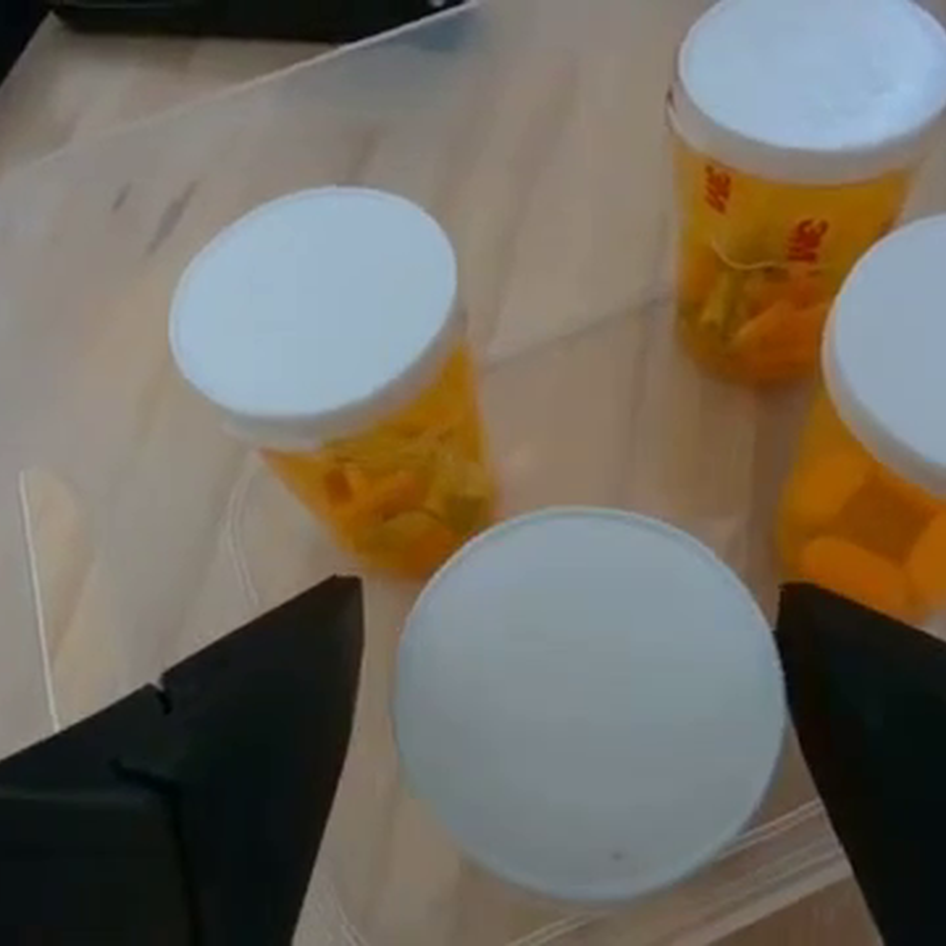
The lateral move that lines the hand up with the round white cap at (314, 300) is 3.9 cm left.
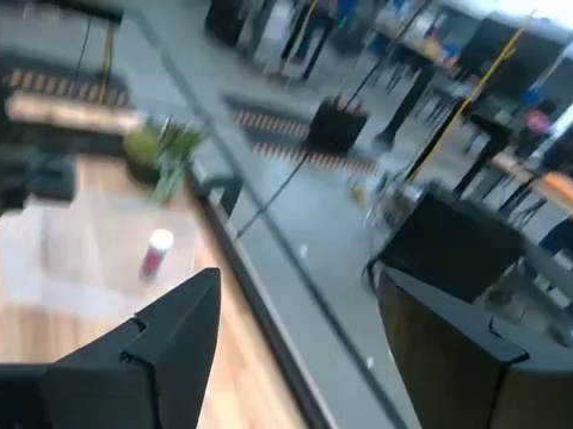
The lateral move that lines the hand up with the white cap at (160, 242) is 14.7 cm left.
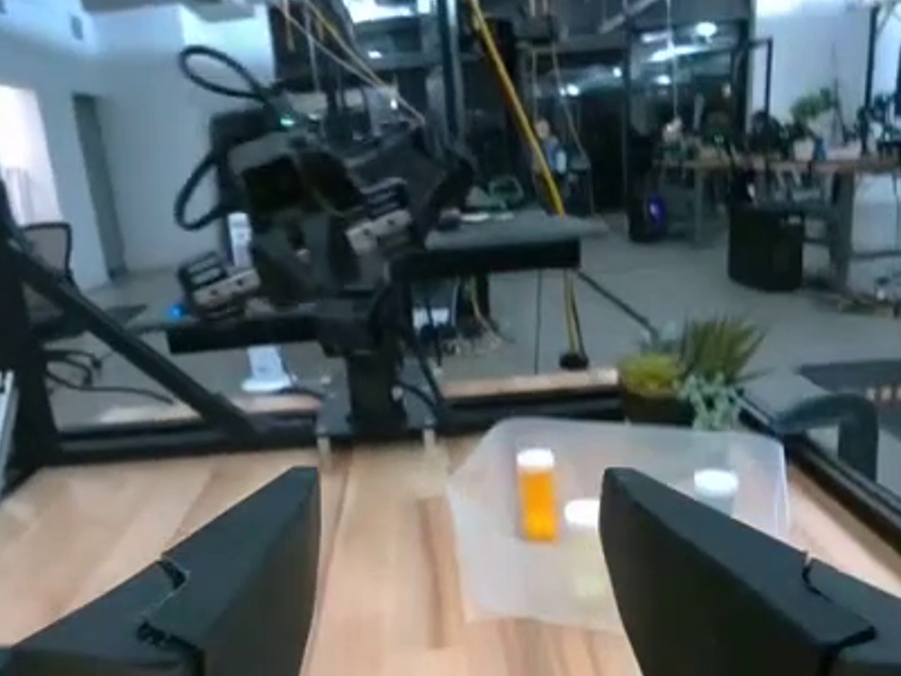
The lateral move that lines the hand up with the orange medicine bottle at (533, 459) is 8.4 cm right.
